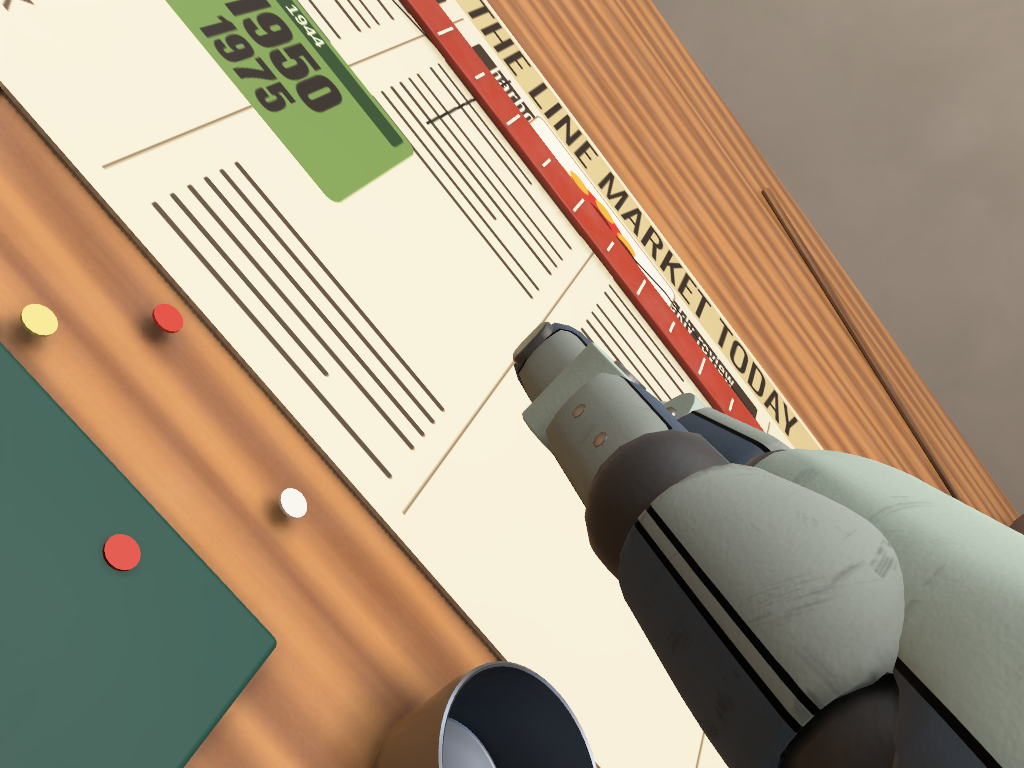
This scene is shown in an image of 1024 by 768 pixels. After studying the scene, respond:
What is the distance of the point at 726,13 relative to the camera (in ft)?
8.160

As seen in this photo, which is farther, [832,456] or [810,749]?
[832,456]

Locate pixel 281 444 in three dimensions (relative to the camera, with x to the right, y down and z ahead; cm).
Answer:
(-12.3, 3.2, 52.5)

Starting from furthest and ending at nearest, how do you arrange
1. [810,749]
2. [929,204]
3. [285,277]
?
[929,204], [285,277], [810,749]

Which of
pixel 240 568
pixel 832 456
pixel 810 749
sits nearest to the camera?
pixel 810 749

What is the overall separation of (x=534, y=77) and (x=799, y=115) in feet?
5.685

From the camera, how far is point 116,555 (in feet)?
1.342

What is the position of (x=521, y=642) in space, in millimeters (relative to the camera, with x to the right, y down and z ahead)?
(6, 154, 585)

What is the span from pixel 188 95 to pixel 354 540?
0.290m

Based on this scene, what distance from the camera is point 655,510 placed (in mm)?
99

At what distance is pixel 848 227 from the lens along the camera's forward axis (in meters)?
2.634

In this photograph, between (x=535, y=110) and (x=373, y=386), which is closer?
(x=373, y=386)

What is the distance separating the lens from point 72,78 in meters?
0.531

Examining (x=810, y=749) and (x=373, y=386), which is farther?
(x=373, y=386)

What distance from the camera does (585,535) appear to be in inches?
27.08

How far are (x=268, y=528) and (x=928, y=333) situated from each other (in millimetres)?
2552

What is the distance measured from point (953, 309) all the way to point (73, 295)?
101.99 inches

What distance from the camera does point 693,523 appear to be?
94 mm

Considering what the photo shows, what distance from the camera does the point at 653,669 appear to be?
67.2cm

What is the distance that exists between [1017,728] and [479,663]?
0.515 metres

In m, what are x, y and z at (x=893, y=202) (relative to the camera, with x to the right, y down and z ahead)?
(0.999, -0.475, 2.567)

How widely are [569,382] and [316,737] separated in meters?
0.376

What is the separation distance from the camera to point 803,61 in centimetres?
248.0
